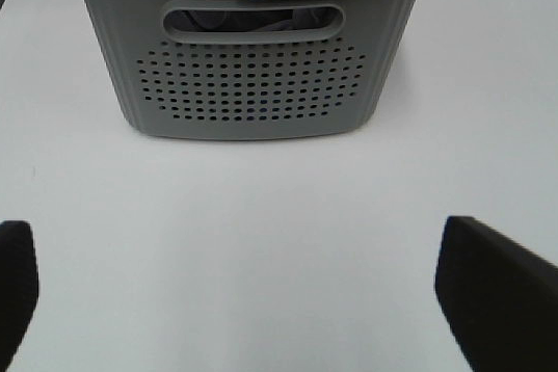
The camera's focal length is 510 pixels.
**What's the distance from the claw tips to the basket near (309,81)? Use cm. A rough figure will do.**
Distance is 28 cm.

